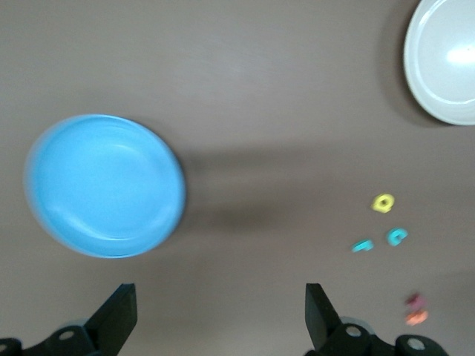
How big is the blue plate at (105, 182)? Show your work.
Physical size ≈ 22.6 cm
Edge pixels: (24, 186), (185, 186)
Apparent size = 185 − 24 = 161 px
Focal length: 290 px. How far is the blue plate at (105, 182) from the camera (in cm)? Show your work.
Distance from the camera = focal length × physical size / apparent size = 290 × 22.6 / 161 = 40.7 cm
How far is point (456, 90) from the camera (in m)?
0.390
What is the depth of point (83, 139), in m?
0.376
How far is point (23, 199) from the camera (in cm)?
40.1
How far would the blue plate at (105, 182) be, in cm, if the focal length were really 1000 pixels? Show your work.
Distance from the camera = focal length × physical size / apparent size = 1000 × 22.6 / 161 = 140.4 cm
